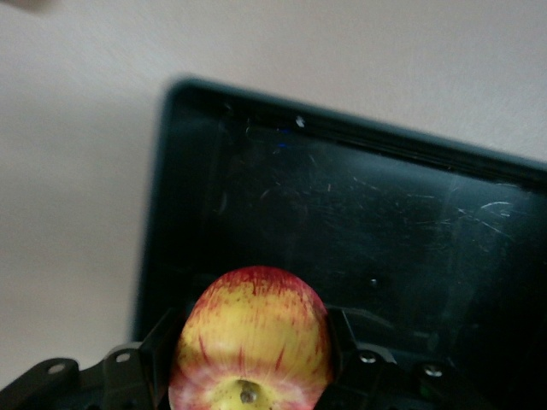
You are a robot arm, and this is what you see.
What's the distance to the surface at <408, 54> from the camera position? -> It's roughly 23.9cm from the lens.
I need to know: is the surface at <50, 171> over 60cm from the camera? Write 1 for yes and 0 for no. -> 0
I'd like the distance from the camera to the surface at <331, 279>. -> 28.1cm or so.
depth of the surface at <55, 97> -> About 26.0cm from the camera.
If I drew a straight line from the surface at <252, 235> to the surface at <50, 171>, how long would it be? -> roughly 17.6cm
